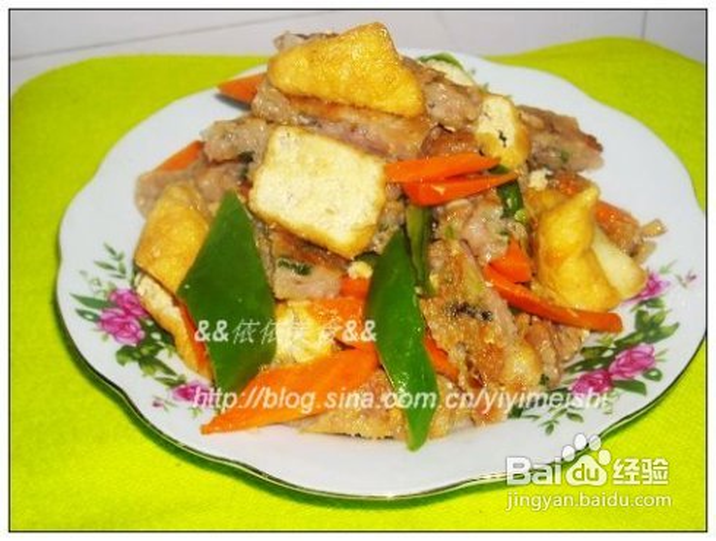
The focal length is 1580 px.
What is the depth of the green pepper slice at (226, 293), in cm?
50.7
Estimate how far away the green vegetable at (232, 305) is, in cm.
50.7
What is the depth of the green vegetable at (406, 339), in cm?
49.7
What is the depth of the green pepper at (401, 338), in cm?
49.7
